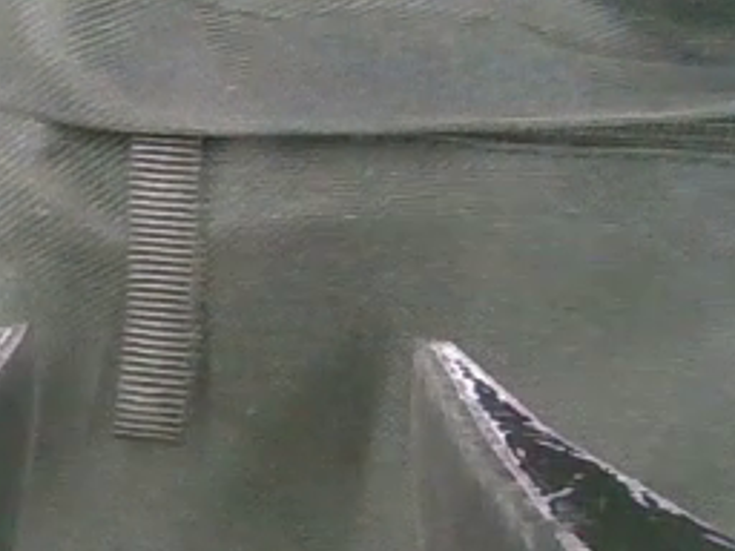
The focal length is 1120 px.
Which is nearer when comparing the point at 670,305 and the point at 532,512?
the point at 532,512

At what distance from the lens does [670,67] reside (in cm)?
17.0

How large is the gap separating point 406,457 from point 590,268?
0.041m

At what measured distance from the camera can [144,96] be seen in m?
0.168

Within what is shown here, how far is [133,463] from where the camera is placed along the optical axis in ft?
0.598

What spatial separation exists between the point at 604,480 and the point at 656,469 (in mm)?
80

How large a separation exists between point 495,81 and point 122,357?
0.073 metres

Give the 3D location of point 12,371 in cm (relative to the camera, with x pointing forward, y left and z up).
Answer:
(13.5, 4.3, -1.2)

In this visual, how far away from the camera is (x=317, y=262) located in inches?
6.88

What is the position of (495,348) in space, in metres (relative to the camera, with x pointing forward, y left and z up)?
(0.176, -0.019, -0.011)

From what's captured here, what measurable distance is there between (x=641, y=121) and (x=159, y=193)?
74 mm

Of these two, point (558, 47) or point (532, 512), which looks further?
point (558, 47)

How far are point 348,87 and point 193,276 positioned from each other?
0.038m

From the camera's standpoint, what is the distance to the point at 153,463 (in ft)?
0.597

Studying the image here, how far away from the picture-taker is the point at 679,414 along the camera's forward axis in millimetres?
175

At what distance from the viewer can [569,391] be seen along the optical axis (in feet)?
0.576

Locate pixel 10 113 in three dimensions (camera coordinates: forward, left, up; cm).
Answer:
(17.3, 5.7, 2.6)

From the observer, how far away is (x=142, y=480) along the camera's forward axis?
0.599ft

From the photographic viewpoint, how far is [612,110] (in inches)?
6.66

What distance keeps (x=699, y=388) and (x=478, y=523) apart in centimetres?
7.9
